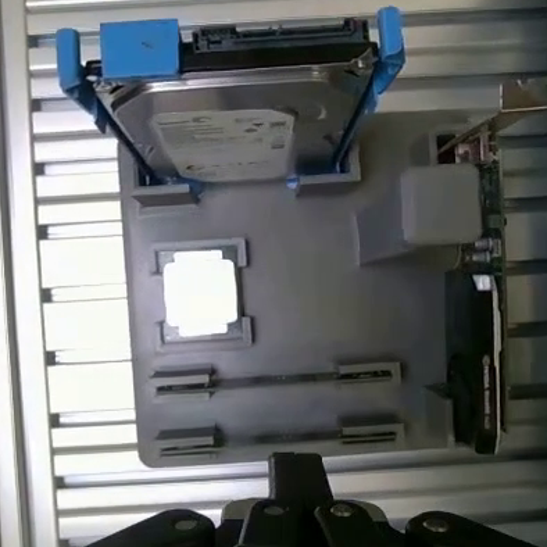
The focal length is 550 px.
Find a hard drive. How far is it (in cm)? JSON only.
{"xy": [229, 129], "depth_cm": 23.4}
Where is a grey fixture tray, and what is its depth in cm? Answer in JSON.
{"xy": [290, 275], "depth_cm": 33.4}
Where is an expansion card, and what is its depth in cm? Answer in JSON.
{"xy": [476, 381], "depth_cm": 26.9}
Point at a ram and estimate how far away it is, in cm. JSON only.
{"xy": [276, 376], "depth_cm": 33.4}
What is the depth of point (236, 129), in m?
0.234
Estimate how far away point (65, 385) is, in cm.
34.8
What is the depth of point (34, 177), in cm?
34.6
